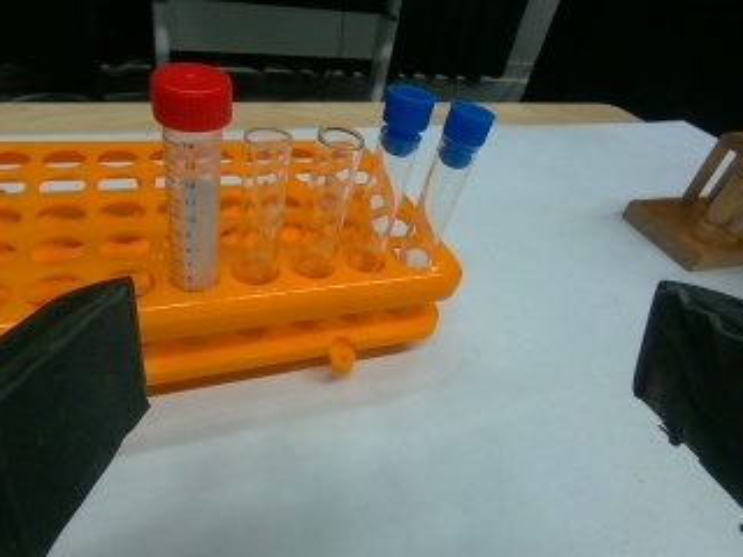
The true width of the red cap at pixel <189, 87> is 20 millimeters.
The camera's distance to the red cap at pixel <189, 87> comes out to 129 millimeters.
